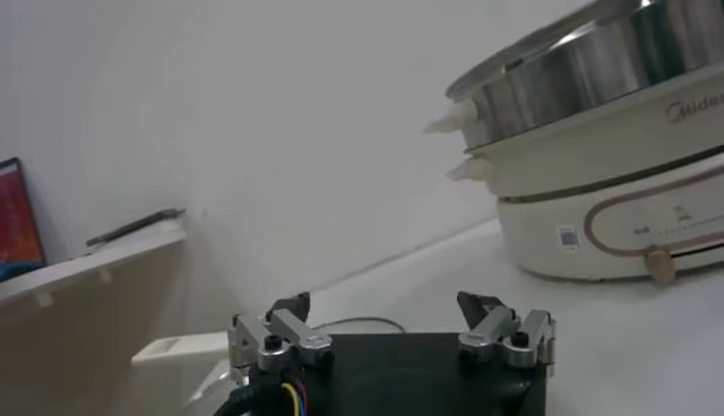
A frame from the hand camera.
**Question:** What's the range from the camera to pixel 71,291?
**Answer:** around 80 cm

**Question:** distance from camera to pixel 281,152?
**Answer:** around 74 cm

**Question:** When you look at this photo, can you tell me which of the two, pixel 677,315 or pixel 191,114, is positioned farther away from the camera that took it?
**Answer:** pixel 191,114

